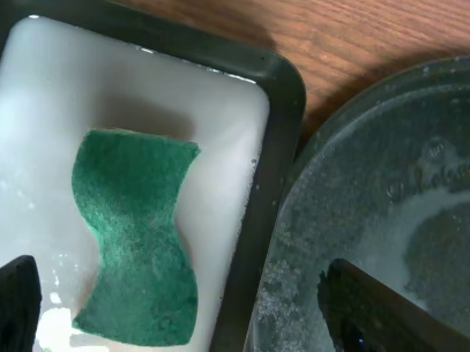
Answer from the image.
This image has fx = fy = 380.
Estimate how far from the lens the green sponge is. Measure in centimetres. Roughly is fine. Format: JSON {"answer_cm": 20}
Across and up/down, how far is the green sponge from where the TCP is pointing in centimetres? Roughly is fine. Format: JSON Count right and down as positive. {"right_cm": -2, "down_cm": 10}
